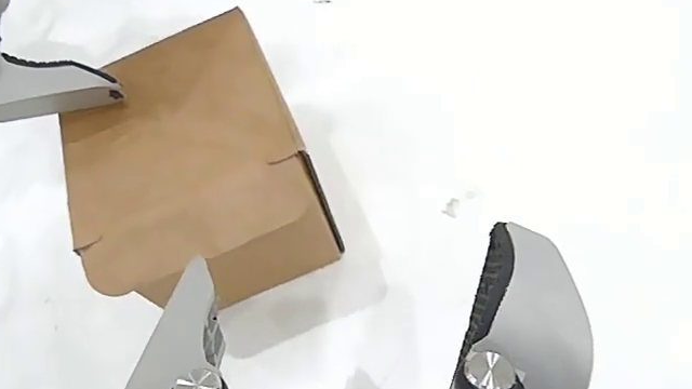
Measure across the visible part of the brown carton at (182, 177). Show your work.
Actual size: about 8.3 cm
Endpoints: (71, 224), (298, 130)
Size in the image = sqrt((298 - 71)^2 + (224 - 130)^2) = 246 px
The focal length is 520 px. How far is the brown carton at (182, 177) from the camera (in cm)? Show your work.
Depth = focal length * actual size / size in the image = 520 * 8.3 / 246 = 17.5 cm
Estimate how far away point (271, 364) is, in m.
0.224
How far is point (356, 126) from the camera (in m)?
0.265
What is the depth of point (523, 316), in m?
0.084
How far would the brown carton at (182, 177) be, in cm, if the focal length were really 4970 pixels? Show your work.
Depth = focal length * actual size / size in the image = 4970 * 8.3 / 246 = 167.7 cm
